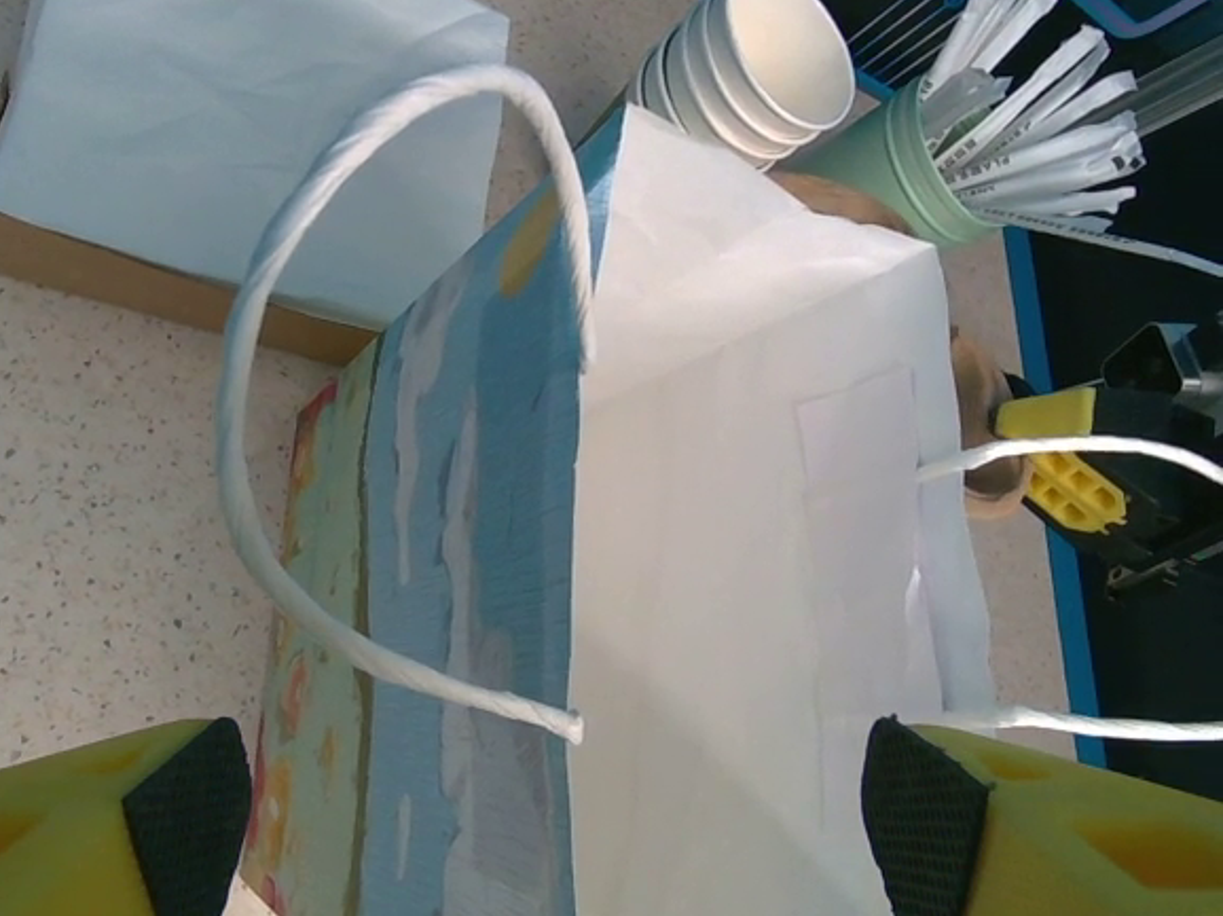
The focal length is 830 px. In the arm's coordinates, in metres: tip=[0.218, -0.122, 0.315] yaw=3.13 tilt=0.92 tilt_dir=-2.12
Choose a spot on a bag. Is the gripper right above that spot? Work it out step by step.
Bag: pixel (716, 485)
Going straight down, the gripper lands at: (151, 713)
Gap right in the picture ~ 0.152 m
Gap up in the picture ~ 0.082 m
Picture right, in the arm's axes = (cos(yaw), sin(yaw)) = (cos(3.13), sin(3.13)) = (-1.000, 0.012)
Picture up, in the arm's axes = (-sin(yaw), cos(yaw)) = (-0.012, -1.000)
Move = gap right * picture right + gap up * picture up = 0.152 * (-1.000, 0.012) + 0.082 * (-0.012, -1.000) = (-0.153, -0.080) m
Goal = tip + move = (0.218, -0.122) + (-0.153, -0.080) = (0.065, -0.202) m
Length of the move = sqrt((-0.153)**2 + (-0.080)**2) = 0.173 m
Lined up (within 0.02 m)? 0.173 >= 0.02, so no
